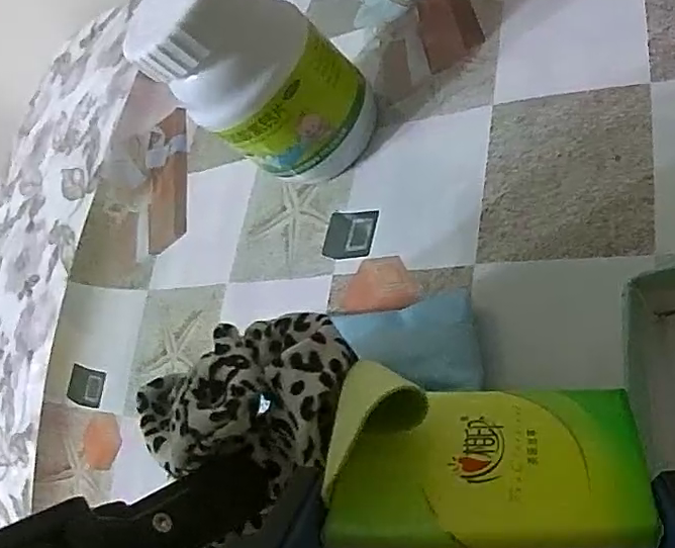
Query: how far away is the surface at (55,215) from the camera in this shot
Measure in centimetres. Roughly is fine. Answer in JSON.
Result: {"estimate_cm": 46}
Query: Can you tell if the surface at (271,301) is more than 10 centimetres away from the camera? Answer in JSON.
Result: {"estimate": true}
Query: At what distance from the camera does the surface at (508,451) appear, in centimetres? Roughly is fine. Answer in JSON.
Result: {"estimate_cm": 11}
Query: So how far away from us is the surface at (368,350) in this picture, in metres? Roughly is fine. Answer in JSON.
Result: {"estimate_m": 0.21}
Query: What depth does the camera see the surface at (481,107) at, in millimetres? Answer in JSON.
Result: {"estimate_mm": 237}
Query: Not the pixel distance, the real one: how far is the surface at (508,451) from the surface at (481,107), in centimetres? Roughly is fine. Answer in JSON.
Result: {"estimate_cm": 16}
